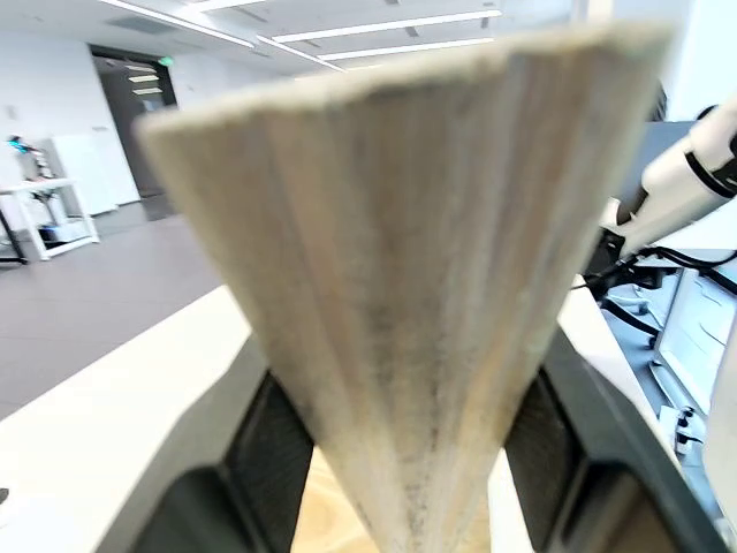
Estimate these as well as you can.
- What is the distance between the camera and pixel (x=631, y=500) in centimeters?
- Approximately 4.8 cm.
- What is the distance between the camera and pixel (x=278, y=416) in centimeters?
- Approximately 6.2 cm.
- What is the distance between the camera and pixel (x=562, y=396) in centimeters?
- Approximately 5.7 cm.
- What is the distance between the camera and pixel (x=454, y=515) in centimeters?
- Approximately 8.3 cm.
